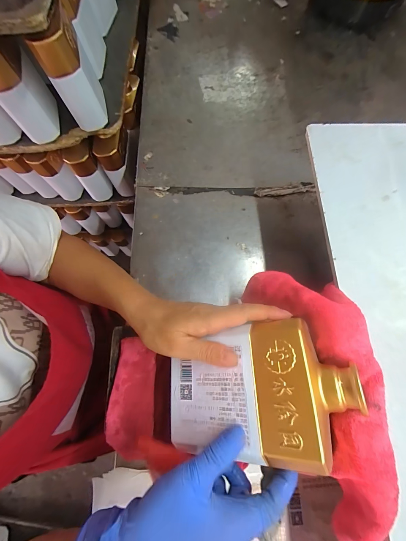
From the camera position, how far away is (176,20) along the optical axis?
0.598 metres

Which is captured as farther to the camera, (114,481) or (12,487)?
(12,487)

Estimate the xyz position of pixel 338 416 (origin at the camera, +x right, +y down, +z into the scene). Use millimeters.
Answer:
(110, 119, 194)

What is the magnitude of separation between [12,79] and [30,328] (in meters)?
0.372

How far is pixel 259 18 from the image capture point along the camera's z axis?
22.05 inches

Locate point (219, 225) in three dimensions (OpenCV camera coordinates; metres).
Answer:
(0.028, -0.076, 0.401)

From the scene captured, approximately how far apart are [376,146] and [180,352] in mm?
338

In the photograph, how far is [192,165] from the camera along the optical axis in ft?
1.459

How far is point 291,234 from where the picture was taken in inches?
15.90

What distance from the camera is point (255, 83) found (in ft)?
1.687

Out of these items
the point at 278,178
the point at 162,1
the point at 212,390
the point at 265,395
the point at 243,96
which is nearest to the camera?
the point at 265,395

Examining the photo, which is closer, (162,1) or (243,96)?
(243,96)

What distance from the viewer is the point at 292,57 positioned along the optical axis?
536 millimetres

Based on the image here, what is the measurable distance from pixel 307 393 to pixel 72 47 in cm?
53.3

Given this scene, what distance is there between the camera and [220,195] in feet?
1.404

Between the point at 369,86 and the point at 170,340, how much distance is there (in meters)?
0.652

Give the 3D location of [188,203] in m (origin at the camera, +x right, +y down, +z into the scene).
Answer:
(-0.025, -0.118, 0.420)

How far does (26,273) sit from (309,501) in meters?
0.438

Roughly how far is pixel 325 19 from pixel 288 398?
79.0 centimetres

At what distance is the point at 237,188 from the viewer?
436 millimetres

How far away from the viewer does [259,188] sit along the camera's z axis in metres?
0.431

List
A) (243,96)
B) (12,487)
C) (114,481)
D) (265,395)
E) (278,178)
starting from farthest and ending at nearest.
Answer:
1. (12,487)
2. (243,96)
3. (278,178)
4. (114,481)
5. (265,395)

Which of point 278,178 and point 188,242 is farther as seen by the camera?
point 278,178
